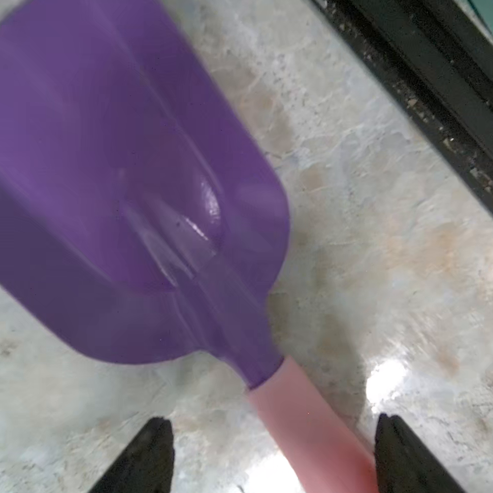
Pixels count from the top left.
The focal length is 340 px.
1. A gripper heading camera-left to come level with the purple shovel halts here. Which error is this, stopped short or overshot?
Stopped short
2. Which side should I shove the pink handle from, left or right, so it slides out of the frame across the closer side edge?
Left
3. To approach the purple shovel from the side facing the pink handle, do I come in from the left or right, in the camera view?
Right
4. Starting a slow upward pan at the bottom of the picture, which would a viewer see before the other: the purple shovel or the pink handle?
The pink handle
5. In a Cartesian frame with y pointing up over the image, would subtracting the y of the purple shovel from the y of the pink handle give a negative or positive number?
Negative
